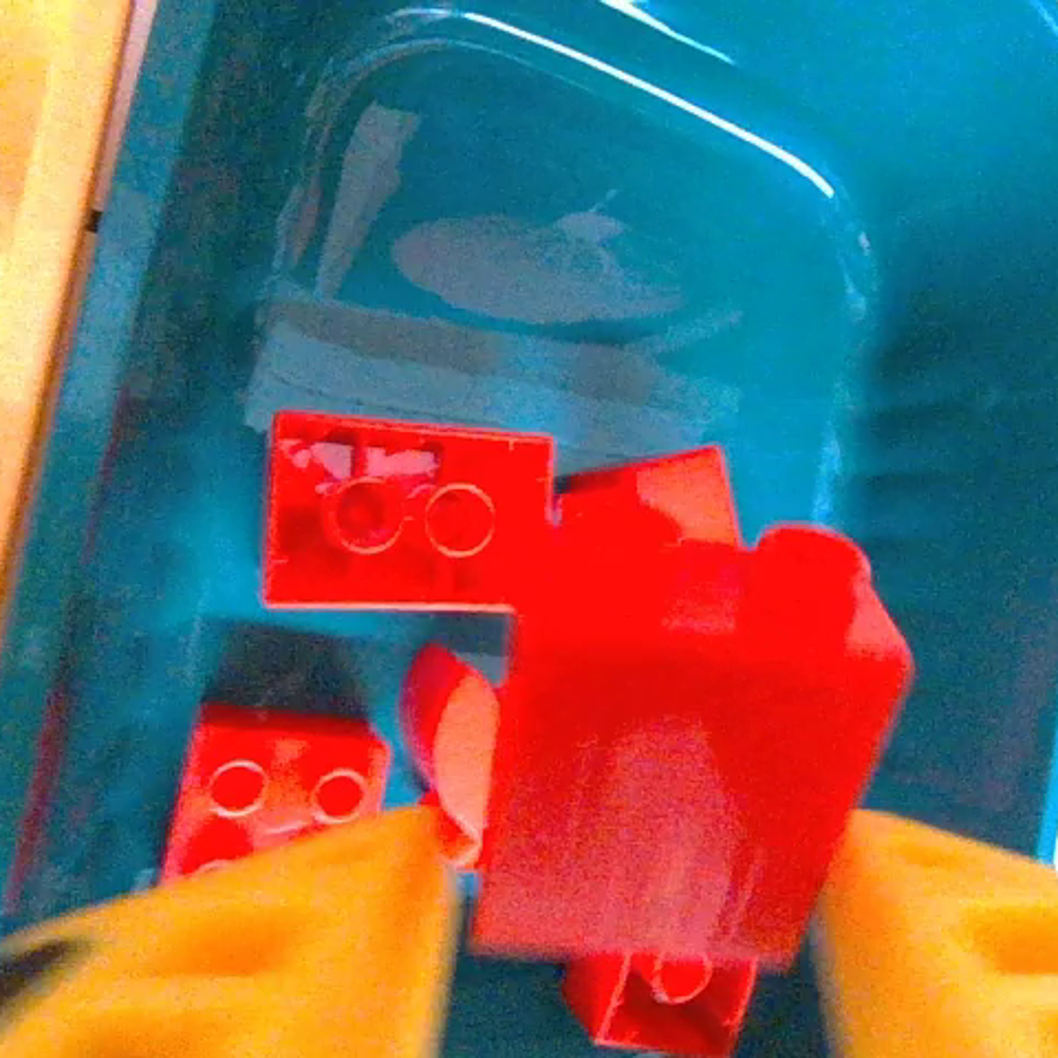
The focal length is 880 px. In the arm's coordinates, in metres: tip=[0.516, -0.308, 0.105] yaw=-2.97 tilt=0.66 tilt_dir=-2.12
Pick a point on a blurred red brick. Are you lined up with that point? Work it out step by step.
Blurred red brick: at (691, 752)
Spot straight below the gripper: (632, 851)
Gap right in the image ≈ -0.004 m
Gap up in the image ≈ 0.015 m
Image right, in the arm's axes = (cos(yaw), sin(yaw)) = (cos(-2.97), sin(-2.97)) = (-0.985, -0.171)
Image up, in the arm's axes = (-sin(yaw), cos(yaw)) = (0.171, -0.985)
Move = gap right × image right + gap up × image up = -0.004 × (-0.985, -0.171) + 0.015 × (0.171, -0.985) = (0.007, -0.014) m
Goal = tip + move = (0.516, -0.308) + (0.007, -0.014) = (0.523, -0.322) m
Length of the move = √(0.007² + (-0.014)²) = 0.016 m
Lined up (within 0.02 m)? 0.016 < 0.02, so yes
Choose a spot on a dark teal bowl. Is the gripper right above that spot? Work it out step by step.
Dark teal bowl: at (977, 441)
Spot straight below the gripper: (632, 851)
Gap right in the image ≈ 0.106 m
Gap up in the image ≈ 0.056 m
Image right, in the arm's axes = (cos(yaw), sin(yaw)) = (cos(-2.97), sin(-2.97)) = (-0.985, -0.171)
Image up, in the arm's axes = (-sin(yaw), cos(yaw)) = (0.171, -0.985)
Move = gap right × image right + gap up × image up = 0.106 × (-0.985, -0.171) + 0.056 × (0.171, -0.985) = (-0.095, -0.073) m
Goal = tip + move = (0.516, -0.308) + (-0.095, -0.073) = (0.421, -0.381) m
Length of the move = √((-0.095)² + (-0.073)²) = 0.120 m
Lined up (within 0.02 m)? 0.120 ≥ 0.02, so no
